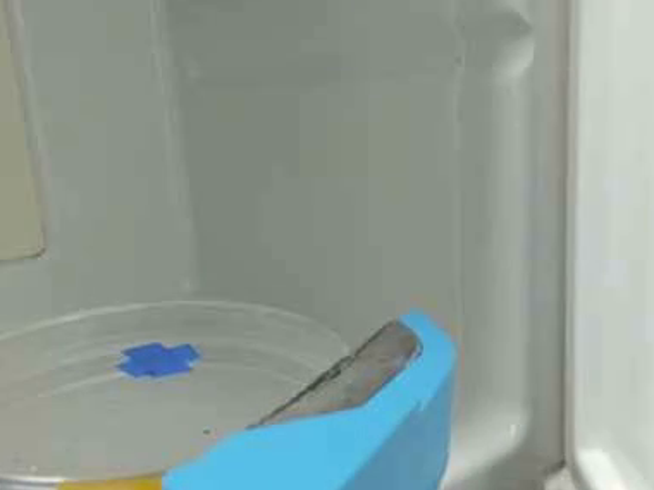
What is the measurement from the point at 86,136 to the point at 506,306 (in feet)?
0.91

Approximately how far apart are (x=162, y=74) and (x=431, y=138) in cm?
22.4

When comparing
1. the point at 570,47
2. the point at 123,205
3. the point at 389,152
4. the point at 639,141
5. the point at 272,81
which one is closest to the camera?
the point at 639,141

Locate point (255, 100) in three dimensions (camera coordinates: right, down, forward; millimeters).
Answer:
(-37, -76, 401)

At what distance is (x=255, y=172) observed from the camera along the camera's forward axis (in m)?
0.42

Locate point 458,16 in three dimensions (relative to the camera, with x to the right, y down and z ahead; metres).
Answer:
(0.048, -0.083, 0.269)

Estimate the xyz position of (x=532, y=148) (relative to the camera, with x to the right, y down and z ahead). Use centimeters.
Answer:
(7.0, -3.3, 25.1)

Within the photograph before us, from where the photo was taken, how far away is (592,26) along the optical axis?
225 mm

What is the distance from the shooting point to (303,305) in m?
0.40

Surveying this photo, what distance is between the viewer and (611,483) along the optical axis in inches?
9.32

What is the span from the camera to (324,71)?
347 mm

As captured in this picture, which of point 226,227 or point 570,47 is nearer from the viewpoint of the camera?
point 570,47

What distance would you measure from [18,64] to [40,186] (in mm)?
66

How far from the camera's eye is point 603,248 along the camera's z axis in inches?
9.05

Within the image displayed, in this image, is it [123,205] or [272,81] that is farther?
[123,205]

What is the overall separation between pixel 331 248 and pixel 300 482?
0.29 meters

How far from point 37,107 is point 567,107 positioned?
0.30 meters

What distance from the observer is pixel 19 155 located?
42.5 cm

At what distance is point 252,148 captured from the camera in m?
0.41

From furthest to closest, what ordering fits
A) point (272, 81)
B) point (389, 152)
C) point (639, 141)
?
point (272, 81) > point (389, 152) > point (639, 141)

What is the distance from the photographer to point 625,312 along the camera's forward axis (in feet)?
0.71

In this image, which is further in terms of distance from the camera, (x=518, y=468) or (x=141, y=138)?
(x=141, y=138)

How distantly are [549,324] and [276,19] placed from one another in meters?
0.20
